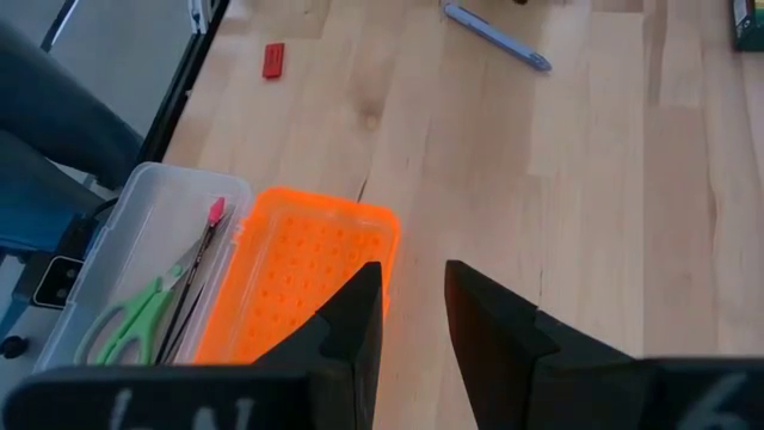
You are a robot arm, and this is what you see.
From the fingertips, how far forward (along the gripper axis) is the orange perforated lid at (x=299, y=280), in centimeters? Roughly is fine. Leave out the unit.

21

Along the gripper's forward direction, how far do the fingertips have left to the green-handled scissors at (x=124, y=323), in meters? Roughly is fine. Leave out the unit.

0.20

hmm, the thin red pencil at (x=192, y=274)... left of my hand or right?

left

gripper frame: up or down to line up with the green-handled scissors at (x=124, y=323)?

down

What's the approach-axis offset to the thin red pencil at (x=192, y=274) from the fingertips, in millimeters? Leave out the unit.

223

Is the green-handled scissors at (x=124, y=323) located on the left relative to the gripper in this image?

Yes

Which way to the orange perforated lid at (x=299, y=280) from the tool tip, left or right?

left

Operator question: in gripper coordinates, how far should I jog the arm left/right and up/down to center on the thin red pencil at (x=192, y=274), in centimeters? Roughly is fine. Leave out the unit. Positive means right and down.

-19, 12

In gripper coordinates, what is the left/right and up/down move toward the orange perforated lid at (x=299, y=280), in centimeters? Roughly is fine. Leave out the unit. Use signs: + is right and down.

-8, 12

